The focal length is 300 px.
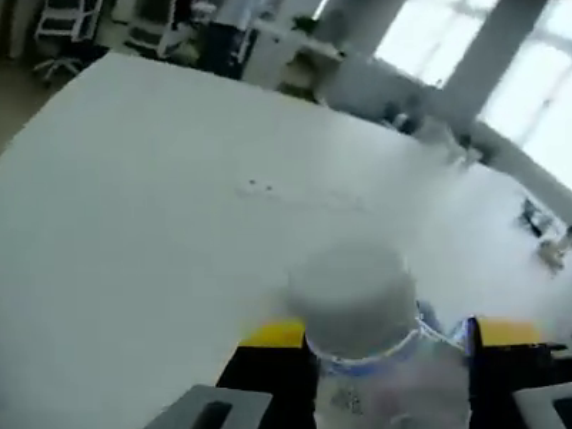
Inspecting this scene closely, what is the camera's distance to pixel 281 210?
495 millimetres

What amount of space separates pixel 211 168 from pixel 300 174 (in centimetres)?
18.7

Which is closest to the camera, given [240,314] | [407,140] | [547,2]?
[240,314]

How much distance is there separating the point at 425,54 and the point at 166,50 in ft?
10.000

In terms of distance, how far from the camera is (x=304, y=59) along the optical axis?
364.0 centimetres

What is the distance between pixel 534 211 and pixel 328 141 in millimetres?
1111

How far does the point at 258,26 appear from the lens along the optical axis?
2600 mm

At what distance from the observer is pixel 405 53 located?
11.435ft

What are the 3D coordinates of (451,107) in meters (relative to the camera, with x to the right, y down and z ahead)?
(1.431, -0.964, 2.273)

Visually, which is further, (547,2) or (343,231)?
(547,2)

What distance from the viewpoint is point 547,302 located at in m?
0.509

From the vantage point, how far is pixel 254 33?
2.642 meters

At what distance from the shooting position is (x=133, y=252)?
1.075 ft

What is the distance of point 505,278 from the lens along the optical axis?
54.7 centimetres

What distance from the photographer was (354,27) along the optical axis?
4.690 m

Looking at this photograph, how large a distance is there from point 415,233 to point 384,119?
5.917 ft

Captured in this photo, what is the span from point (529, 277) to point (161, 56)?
270.9 cm

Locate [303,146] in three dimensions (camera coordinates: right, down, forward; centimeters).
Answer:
(3.9, -16.4, 72.2)

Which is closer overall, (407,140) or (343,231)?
(343,231)

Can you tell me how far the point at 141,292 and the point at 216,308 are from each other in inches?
3.34

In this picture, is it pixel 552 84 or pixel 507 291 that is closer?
pixel 507 291

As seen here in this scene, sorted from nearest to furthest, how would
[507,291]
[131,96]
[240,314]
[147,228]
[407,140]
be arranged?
[240,314], [147,228], [507,291], [131,96], [407,140]

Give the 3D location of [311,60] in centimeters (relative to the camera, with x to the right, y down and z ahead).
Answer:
(23.8, -202.3, 365.3)
